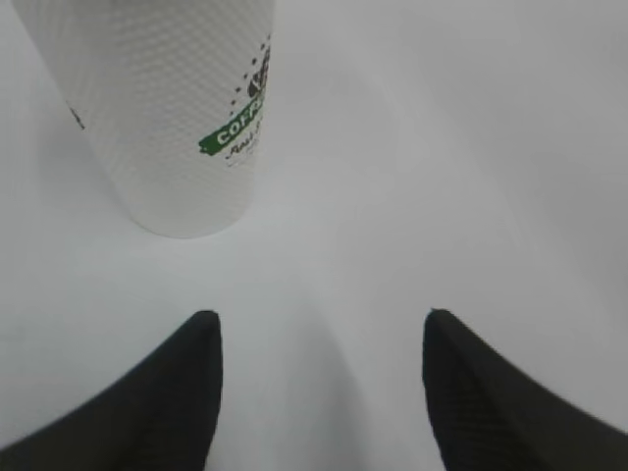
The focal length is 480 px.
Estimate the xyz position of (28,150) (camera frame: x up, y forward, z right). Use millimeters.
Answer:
(32, 228, -133)

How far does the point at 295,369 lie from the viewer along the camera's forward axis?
17.1 centimetres

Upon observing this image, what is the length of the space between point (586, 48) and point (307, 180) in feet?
0.710

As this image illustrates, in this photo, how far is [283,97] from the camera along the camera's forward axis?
0.263 metres

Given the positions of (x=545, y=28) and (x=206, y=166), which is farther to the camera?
(x=545, y=28)

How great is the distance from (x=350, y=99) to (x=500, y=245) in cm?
11.3

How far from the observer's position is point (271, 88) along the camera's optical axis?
0.875 feet

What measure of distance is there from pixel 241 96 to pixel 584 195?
0.173 m

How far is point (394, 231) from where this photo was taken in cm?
21.1

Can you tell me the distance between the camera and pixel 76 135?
9.26 inches

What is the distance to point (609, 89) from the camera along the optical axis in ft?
0.936

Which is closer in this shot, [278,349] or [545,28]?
[278,349]

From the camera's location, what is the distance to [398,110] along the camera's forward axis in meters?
0.262

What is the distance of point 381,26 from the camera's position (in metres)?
0.312

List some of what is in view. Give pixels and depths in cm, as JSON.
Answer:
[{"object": "paper cup", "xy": [172, 118], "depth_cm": 14.0}]

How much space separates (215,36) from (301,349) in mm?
109

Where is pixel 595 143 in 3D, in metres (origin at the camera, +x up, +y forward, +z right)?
(0.040, 0.255, 0.147)

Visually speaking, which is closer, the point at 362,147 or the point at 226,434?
the point at 226,434
